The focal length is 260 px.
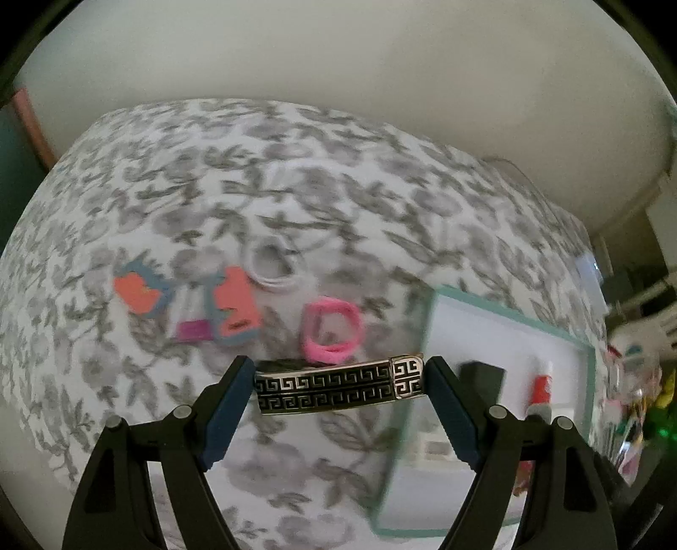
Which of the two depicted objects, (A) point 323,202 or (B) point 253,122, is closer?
(A) point 323,202

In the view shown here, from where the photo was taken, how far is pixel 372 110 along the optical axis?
371 millimetres

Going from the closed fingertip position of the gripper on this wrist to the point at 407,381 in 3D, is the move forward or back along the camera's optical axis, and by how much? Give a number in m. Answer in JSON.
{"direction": "back", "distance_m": 0.025}

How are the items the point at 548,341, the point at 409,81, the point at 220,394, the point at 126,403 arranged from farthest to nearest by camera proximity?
the point at 409,81 → the point at 548,341 → the point at 126,403 → the point at 220,394

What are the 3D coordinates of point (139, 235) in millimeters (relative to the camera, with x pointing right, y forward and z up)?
(-237, 241, 67)

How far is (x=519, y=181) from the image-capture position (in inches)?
14.41

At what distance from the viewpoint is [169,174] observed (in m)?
0.28

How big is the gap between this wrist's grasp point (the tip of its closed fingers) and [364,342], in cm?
10.1

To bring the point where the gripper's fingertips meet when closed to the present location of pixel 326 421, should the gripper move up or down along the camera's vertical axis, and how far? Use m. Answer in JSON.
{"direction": "down", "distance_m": 0.074}

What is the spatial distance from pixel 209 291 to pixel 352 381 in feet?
0.52

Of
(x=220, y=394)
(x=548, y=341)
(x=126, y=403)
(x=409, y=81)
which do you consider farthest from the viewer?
(x=409, y=81)

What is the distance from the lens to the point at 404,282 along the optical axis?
0.25 m

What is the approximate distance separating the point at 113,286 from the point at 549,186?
73.4 centimetres

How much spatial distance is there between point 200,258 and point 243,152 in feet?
0.56

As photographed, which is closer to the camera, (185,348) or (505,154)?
(185,348)

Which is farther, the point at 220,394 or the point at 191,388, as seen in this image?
the point at 191,388

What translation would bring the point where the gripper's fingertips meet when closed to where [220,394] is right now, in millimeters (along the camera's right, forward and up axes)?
(-39, -55, 0)

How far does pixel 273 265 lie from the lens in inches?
9.65

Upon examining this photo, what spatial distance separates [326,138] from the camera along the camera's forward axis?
0.33 metres

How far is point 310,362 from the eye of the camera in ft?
0.64

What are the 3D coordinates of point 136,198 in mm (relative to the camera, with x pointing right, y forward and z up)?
(-276, 262, 127)

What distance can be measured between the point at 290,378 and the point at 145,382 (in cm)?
18.5

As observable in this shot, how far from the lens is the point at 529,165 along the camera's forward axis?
0.35 meters

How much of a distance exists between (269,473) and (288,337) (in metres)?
0.12

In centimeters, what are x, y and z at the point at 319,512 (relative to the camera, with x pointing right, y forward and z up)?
(-1.6, 16.4, -19.3)

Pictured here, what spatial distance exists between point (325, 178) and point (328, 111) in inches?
6.90

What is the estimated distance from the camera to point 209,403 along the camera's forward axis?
0.07 metres
